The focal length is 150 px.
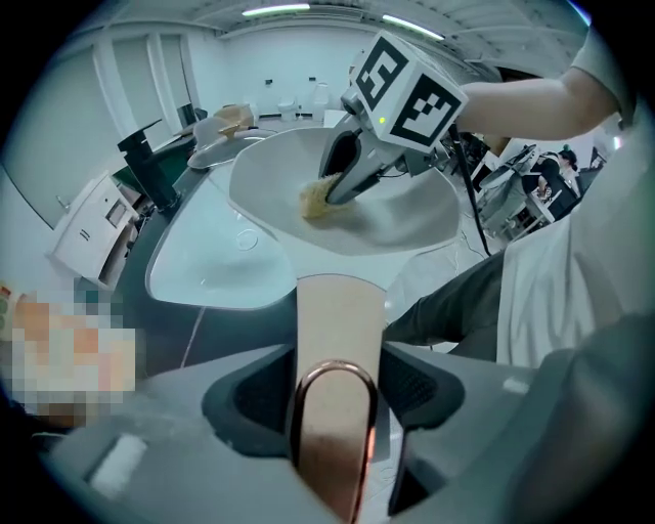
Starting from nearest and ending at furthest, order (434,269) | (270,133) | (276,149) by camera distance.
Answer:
(276,149) < (270,133) < (434,269)

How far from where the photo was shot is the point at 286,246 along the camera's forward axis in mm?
99

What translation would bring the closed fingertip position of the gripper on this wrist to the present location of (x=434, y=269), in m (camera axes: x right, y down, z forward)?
(0.810, -0.028, 0.986)

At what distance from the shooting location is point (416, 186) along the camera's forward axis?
0.727 feet

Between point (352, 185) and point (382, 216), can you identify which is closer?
point (352, 185)

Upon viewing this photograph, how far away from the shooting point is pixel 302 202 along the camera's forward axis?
0.665ft

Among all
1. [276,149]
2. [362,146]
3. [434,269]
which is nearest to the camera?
[362,146]

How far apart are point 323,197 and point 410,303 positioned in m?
1.00

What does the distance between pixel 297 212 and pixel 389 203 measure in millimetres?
153

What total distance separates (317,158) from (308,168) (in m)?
0.03

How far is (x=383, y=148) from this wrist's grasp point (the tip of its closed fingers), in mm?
173

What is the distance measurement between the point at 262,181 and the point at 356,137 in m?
0.15

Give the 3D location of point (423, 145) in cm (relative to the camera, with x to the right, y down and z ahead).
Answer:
(8.1, -10.7, 10.4)

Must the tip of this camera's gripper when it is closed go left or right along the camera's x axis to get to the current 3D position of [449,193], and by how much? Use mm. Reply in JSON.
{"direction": "right", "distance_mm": 158}

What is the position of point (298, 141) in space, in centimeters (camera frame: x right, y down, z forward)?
(-6.1, -23.0, 23.4)

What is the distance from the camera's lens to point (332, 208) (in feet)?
0.71

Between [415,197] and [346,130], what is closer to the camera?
[346,130]

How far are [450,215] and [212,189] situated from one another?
51.5 cm

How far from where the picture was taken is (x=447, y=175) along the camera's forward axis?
2026 mm

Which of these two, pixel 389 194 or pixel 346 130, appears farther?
pixel 389 194

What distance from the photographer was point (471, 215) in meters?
1.54

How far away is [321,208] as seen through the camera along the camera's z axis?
209mm

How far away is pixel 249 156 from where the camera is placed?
180 mm

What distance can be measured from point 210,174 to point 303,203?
351 millimetres

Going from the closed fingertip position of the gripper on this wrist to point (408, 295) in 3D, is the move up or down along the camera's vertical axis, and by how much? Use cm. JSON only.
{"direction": "down", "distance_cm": 14.5}

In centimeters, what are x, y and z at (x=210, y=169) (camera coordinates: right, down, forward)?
(-33.1, -26.5, 31.3)

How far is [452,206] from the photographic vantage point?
6.46 inches
